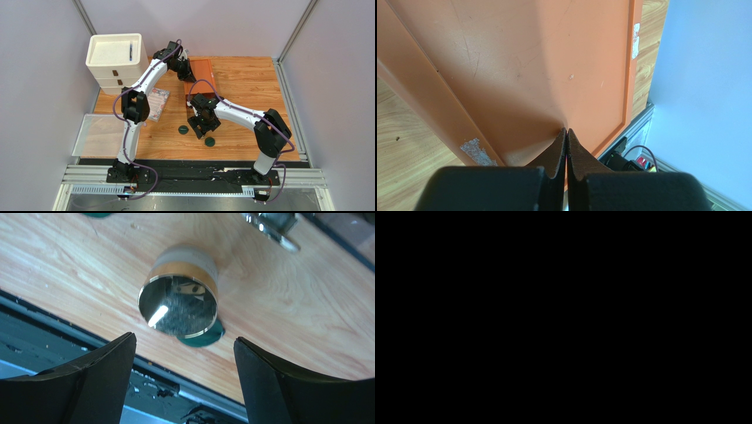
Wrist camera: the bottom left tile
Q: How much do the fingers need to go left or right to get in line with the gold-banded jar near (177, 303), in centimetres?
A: left: 0.4
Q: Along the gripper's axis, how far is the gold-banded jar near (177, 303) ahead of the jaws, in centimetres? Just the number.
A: 0.6
